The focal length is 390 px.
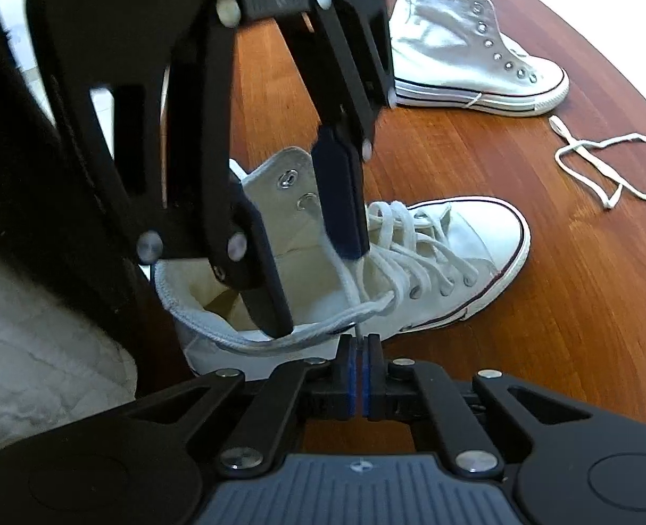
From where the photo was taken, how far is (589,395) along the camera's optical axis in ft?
0.769

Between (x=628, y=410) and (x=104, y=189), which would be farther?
(x=628, y=410)

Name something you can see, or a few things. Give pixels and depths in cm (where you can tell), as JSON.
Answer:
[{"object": "wooden table", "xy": [601, 330], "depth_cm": 26.0}, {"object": "white high-top sneaker", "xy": [446, 243], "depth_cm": 23.9}, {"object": "loose white lace", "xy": [606, 169]}]

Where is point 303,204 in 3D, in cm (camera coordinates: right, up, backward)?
(-0.9, 2.6, -18.2)

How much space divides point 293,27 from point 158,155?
0.067 meters

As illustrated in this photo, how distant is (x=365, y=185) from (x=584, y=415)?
283 millimetres

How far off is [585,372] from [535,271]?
0.302 ft

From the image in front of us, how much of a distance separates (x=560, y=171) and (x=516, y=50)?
16.2 cm

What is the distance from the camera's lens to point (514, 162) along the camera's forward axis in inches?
13.65

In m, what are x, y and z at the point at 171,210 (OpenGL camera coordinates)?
(-0.038, 0.013, -0.095)

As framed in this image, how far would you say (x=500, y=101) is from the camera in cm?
36.7

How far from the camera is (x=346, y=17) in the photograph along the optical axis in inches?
4.81

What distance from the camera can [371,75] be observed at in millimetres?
138

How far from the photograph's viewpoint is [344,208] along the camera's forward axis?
151mm

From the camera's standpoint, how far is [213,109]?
0.091m

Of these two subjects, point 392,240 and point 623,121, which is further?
point 623,121

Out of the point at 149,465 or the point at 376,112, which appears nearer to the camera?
the point at 149,465

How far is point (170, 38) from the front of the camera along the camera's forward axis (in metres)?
0.074
